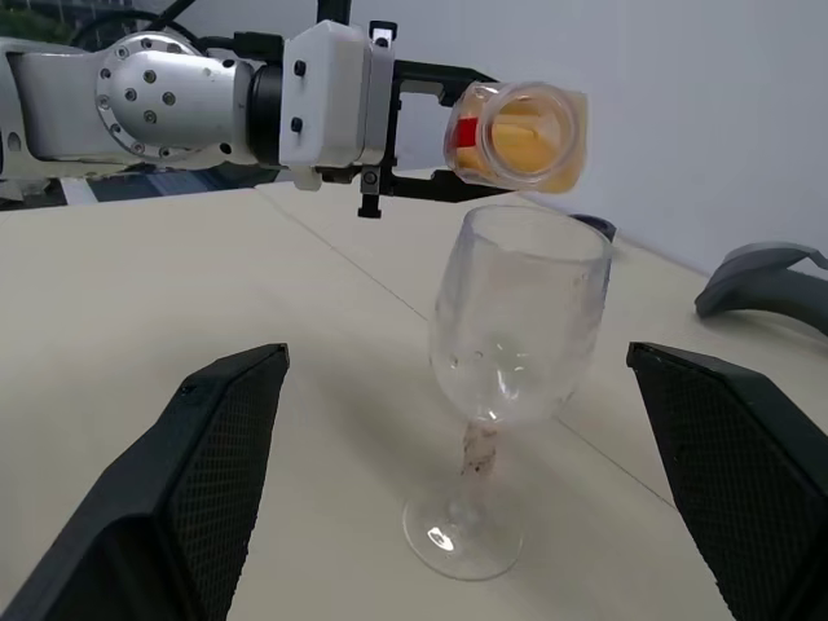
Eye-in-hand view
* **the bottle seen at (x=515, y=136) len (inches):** 2.3
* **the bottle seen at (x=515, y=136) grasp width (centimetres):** 3.9
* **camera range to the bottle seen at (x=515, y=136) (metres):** 0.197
